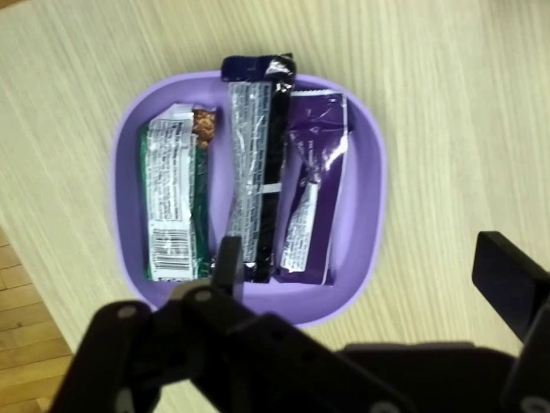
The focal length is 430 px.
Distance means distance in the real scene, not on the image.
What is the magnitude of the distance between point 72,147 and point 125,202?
57mm

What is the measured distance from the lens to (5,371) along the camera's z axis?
1261 millimetres

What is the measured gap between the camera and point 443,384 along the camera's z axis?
83 millimetres

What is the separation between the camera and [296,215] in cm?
29.3

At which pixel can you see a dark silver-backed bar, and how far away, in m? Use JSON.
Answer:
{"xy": [249, 142], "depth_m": 0.269}

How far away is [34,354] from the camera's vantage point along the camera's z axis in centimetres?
124.5

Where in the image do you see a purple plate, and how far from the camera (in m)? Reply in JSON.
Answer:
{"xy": [297, 304], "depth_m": 0.337}

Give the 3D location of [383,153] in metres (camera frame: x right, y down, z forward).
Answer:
(0.071, -0.035, 0.280)

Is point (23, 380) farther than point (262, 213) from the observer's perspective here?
Yes

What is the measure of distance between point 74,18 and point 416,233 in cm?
28.5

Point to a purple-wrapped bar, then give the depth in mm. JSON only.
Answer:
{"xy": [317, 142], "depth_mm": 272}

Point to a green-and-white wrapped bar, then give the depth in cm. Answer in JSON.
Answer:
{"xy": [168, 190], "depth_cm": 28.8}

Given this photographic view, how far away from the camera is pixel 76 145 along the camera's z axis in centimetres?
30.8

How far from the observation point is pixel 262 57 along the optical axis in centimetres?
24.8

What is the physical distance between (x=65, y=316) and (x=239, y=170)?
0.657ft

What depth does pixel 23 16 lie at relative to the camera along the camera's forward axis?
28.1cm

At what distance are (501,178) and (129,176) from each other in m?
0.270

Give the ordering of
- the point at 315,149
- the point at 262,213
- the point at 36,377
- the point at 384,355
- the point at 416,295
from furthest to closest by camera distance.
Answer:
the point at 36,377 → the point at 416,295 → the point at 262,213 → the point at 315,149 → the point at 384,355

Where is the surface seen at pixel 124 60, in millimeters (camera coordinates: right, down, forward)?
(-101, -98, 290)

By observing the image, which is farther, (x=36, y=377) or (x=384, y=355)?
(x=36, y=377)

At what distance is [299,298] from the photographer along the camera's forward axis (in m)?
0.340
